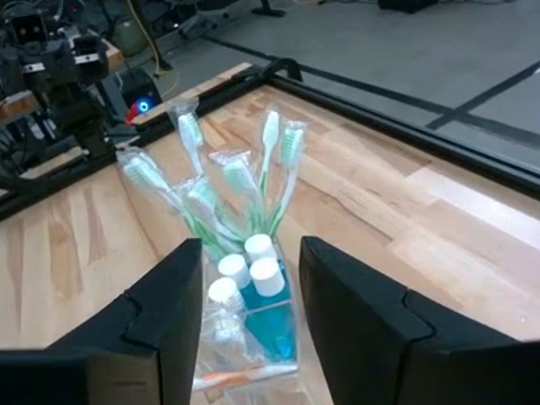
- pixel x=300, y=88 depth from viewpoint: 77.5 cm.
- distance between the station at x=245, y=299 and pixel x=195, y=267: 24.8 cm.
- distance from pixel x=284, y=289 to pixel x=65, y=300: 32.7 cm.
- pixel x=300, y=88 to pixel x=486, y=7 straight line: 290.1 cm.
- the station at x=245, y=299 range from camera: 32.9 cm.
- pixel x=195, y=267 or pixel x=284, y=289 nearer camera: Pixel x=195, y=267.
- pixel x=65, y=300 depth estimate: 51.3 cm.
